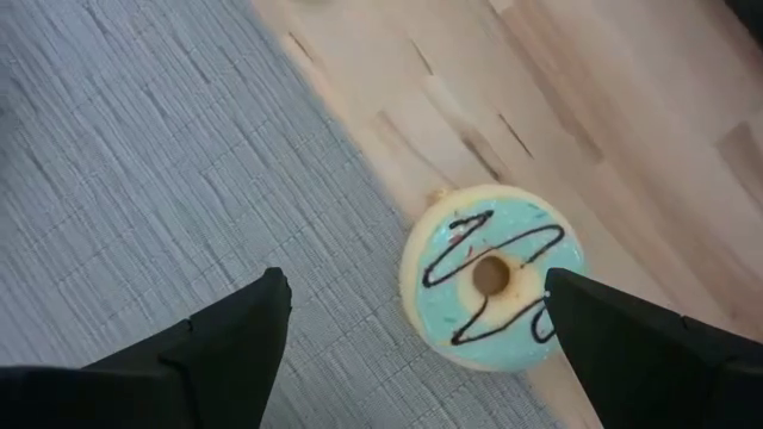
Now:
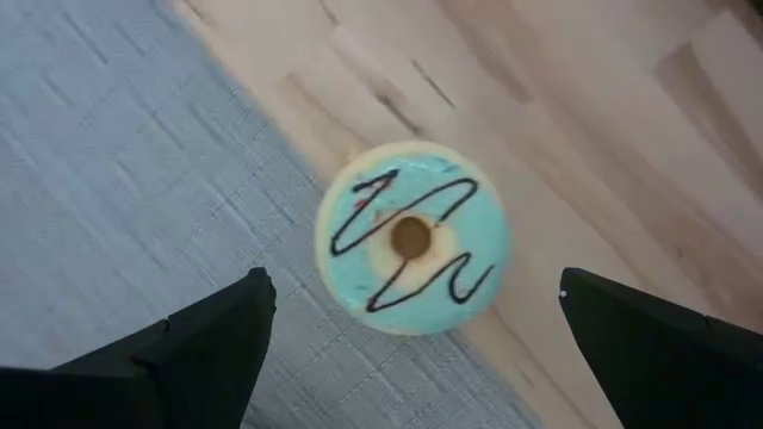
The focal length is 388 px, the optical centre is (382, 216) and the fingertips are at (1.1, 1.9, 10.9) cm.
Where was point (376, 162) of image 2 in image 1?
[471, 202]
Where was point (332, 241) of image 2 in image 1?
[425, 273]
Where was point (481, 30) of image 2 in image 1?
[563, 94]
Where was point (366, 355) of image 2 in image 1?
[430, 388]
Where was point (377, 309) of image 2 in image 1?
[461, 342]
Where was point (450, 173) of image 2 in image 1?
[540, 219]
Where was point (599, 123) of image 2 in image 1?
[663, 185]
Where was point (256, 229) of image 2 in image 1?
[335, 254]
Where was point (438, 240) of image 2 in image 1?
[521, 280]
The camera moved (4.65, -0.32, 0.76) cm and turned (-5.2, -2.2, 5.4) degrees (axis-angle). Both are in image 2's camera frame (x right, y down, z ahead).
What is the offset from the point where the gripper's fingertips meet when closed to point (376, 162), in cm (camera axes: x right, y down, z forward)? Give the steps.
Match in image 1: (471, 202)
Lens distortion: small
Without the rotation = (471, 202) rotated by (5.2, 2.2, -5.4) degrees = (484, 157)
Shift in x = 484 - 376 = 108 px
Pixels from centre = 484 - 382 = 102 px
Depth = (focal length * move right - pixels from centre * move ahead) / shift = (388 * 4.65 - 102 * 0.76) / 108 = (1804.2 - 77.52) / 108 = 1726.68 / 108 = 16.0 cm
Right of the camera = (x - centre x) * depth / focal length = (376 - 382) * 16.0 / 388 = -0.2 cm
Down from the camera = (y - centre y) * depth / focal length = (162 - 216) * 16.0 / 388 = -2.2 cm
From the fingertips = (right, down, depth) - fingertips = (-0.2, -2.2, 16.0) - (1.1, 1.9, 10.9) = (-1.3, -4.1, 5.1) cm
If I closed now, would that point be between the fingertips? no
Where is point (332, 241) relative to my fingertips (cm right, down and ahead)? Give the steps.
Match in image 1: (425, 273)
Lens distortion: small
Without the rotation = (425, 273) rotated by (5.2, 2.2, -5.4) degrees = (443, 233)
Shift in x = 443 - 332 = 111 px
Pixels from centre = 443 - 382 = 61 px
Depth = (focal length * move right - pixels from centre * move ahead) / shift = (388 * 4.65 - 61 * 0.76) / 111 = (1804.2 - 46.36) / 111 = 1757.84 / 111 = 15.8 cm
Right of the camera = (x - centre x) * depth / focal length = (332 - 382) * 15.8 / 388 = -2.0 cm
Down from the camera = (y - centre y) * depth / focal length = (241 - 216) * 15.8 / 388 = 1.0 cm
From the fingertips = (right, down, depth) - fingertips = (-2.0, 1.0, 15.8) - (1.1, 1.9, 10.9) = (-3.1, -0.9, 4.9) cm
If I closed now, would that point be between the fingertips? no
